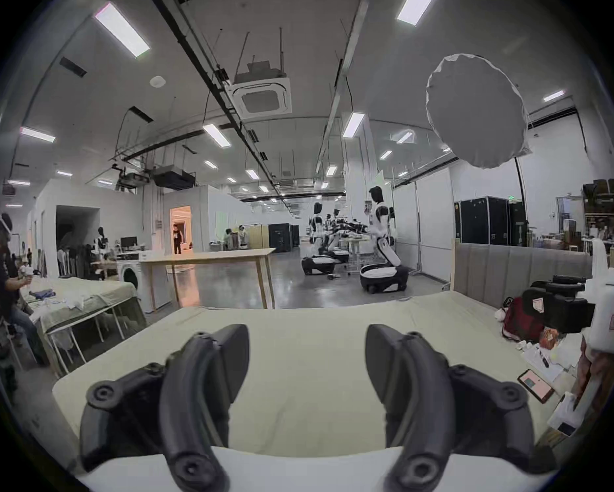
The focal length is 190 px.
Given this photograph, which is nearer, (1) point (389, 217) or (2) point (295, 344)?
(2) point (295, 344)

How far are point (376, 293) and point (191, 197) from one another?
7.26m

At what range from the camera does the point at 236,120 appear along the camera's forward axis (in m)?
3.88

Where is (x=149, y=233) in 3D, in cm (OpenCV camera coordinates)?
(-618.2, -45.7, 565.6)

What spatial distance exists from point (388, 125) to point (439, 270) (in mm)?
6341

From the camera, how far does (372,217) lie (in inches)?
104.22

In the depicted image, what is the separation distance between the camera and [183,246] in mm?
6655

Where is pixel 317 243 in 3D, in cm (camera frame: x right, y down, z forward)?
(22.3, -4.7, 408.7)

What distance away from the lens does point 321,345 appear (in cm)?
72.3

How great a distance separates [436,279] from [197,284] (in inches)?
196.82

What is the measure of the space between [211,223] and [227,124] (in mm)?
4074

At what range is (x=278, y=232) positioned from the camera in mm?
8168

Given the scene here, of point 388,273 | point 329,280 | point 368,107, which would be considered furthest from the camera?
point 368,107

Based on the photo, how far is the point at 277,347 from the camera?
723 mm

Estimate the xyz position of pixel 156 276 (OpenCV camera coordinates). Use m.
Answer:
(-2.123, 0.436, 2.076)

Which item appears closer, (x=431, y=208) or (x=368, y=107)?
(x=431, y=208)

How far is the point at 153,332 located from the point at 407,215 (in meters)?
4.23

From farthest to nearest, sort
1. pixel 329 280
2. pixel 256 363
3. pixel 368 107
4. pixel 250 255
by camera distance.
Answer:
pixel 368 107 → pixel 329 280 → pixel 250 255 → pixel 256 363

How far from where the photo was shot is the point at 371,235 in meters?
2.61

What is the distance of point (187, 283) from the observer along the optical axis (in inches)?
154.36

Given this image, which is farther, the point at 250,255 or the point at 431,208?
the point at 431,208

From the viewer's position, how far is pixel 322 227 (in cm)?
400.8

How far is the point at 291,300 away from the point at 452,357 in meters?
2.39
